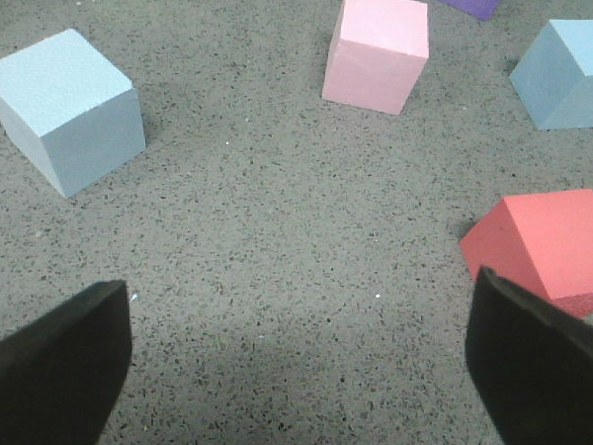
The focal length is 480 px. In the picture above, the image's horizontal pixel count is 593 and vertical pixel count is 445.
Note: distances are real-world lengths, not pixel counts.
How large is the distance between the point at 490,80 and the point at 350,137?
0.15m

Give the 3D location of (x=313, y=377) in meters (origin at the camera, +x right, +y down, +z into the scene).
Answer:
(0.009, 0.084, 0.271)

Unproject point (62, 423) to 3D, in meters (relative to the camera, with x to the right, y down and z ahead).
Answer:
(-0.036, 0.031, 0.077)

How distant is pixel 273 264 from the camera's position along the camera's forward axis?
299 millimetres

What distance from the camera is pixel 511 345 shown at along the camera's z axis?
8.6cm

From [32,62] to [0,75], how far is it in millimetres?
18

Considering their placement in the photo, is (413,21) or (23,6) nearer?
(413,21)

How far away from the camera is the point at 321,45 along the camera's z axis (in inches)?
15.80

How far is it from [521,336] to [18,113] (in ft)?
0.85

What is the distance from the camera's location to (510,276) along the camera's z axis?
277mm

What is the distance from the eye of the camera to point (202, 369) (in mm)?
264

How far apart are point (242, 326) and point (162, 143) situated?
138 millimetres

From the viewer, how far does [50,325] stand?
0.253 feet

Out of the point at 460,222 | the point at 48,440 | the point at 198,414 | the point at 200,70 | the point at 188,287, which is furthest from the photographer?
the point at 200,70

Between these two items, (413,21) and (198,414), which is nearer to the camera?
(198,414)

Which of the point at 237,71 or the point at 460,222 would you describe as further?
the point at 237,71

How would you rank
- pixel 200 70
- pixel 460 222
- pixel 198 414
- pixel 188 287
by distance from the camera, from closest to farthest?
1. pixel 198 414
2. pixel 188 287
3. pixel 460 222
4. pixel 200 70

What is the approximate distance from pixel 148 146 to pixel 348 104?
15.3 centimetres

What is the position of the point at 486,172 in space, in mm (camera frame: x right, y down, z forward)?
(142, -37, 362)

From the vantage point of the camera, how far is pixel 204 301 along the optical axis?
0.28 metres

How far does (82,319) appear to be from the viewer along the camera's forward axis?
0.08m

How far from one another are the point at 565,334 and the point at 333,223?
0.811ft

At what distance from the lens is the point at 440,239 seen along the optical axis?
32.6cm
